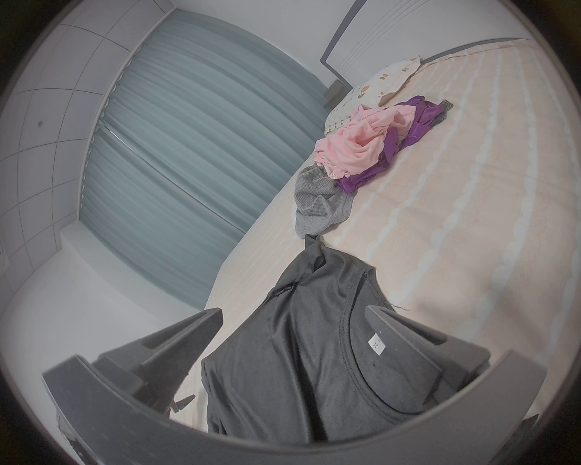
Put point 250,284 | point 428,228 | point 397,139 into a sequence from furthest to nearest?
point 250,284
point 397,139
point 428,228

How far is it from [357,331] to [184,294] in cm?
259.2

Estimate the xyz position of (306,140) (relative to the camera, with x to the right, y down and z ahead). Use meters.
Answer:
(0.163, -0.881, 1.361)

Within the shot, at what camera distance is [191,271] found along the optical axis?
6.012ft

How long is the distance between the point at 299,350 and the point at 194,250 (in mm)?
1913

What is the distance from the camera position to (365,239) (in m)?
0.227

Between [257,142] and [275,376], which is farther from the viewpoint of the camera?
[257,142]

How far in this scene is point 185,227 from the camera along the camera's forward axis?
5.181ft

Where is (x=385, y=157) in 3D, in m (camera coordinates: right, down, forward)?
(0.197, -0.154, 0.273)

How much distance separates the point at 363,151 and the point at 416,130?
142 mm

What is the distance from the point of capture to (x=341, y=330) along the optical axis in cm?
16.4

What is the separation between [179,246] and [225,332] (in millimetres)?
1680

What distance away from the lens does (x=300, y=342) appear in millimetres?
202

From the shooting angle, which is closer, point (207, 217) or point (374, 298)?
point (374, 298)

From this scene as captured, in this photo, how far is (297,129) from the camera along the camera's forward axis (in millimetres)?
1311

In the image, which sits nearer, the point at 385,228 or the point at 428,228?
the point at 428,228

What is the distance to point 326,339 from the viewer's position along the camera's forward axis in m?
0.174

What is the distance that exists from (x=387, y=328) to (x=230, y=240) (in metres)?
1.801

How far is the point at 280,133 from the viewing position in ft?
4.303

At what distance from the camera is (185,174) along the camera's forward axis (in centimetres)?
134.9

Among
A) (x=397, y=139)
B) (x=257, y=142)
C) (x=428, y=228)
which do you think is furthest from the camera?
(x=257, y=142)

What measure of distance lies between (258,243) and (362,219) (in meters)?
0.568

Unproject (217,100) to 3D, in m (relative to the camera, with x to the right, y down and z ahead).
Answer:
(-0.674, -1.228, 1.098)
